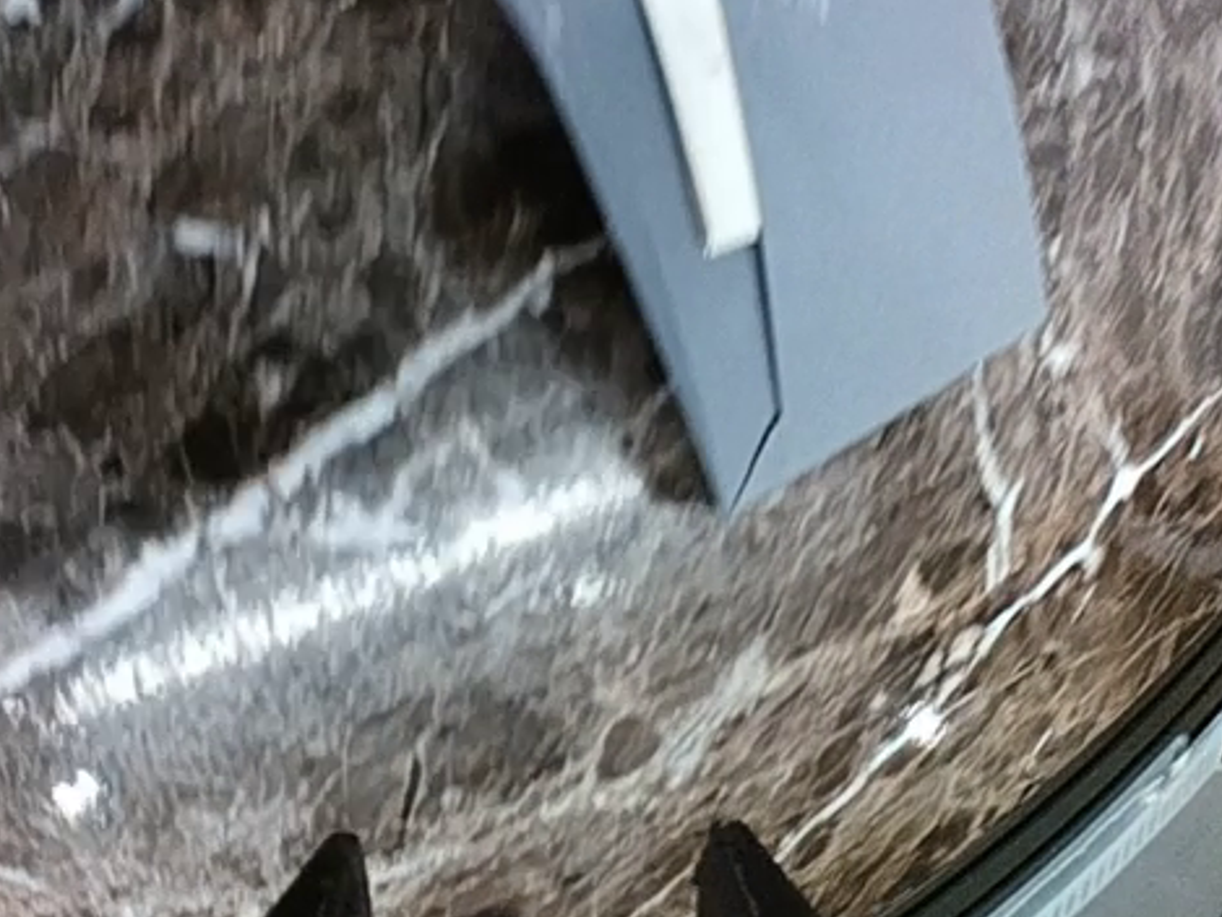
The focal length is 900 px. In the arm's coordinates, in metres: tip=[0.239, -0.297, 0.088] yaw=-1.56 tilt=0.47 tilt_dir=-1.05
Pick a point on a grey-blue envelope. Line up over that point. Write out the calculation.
Grey-blue envelope: at (879, 105)
Going straight down, the gripper lands at: (375, 625)
Gap right in the picture ≈ 0.111 m
Gap up in the picture ≈ 0.096 m
Picture right, in the arm's axes = (cos(yaw), sin(yaw)) = (cos(-1.56), sin(-1.56)) = (0.011, -1.000)
Picture up, in the arm's axes = (-sin(yaw), cos(yaw)) = (1.000, 0.011)
Move = gap right * picture right + gap up * picture up = 0.111 * (0.011, -1.000) + 0.096 * (1.000, 0.011) = (0.097, -0.110) m
Goal = tip + move = (0.239, -0.297) + (0.097, -0.110) = (0.336, -0.407) m
Distance to move = sqrt(0.097^2 + (-0.110)^2) = 0.147 m
Lined up to begin with (within 0.02 m)? 0.147 >= 0.02, so no
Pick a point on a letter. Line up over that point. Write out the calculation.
Letter: at (665, 3)
Going straight down, the gripper lands at: (375, 625)
Gap right in the picture ≈ 0.056 m
Gap up in the picture ≈ 0.110 m
Picture right, in the arm's axes = (cos(yaw), sin(yaw)) = (cos(-1.56), sin(-1.56)) = (0.011, -1.000)
Picture up, in the arm's axes = (-sin(yaw), cos(yaw)) = (1.000, 0.011)
Move = gap right * picture right + gap up * picture up = 0.056 * (0.011, -1.000) + 0.110 * (1.000, 0.011) = (0.111, -0.055) m
Goal = tip + move = (0.239, -0.297) + (0.111, -0.055) = (0.350, -0.352) m
Distance to move = sqrt(0.111^2 + (-0.055)^2) = 0.124 m
Lined up to begin with (within 0.02 m)? 0.124 >= 0.02, so no
